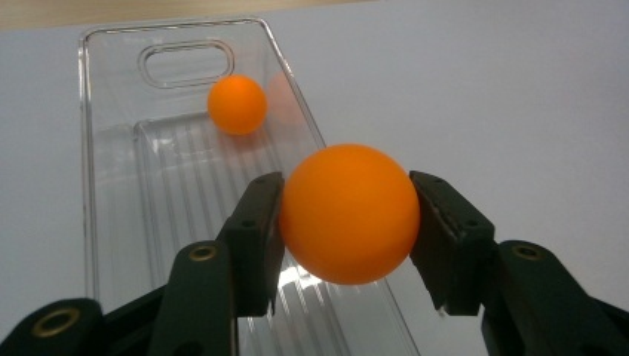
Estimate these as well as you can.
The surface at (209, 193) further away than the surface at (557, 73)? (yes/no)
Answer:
no
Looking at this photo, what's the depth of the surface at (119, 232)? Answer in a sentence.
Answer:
The surface at (119, 232) sits about 18.8 cm away.
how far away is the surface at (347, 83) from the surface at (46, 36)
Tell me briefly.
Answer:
Just about 24.5 cm.
